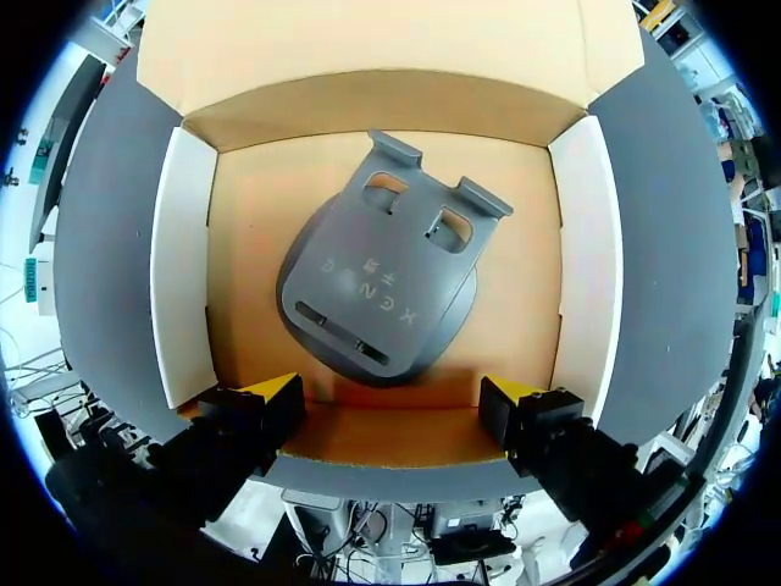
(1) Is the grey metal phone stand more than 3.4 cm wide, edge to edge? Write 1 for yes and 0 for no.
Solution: 1
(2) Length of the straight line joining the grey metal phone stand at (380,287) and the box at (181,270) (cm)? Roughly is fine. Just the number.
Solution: 10
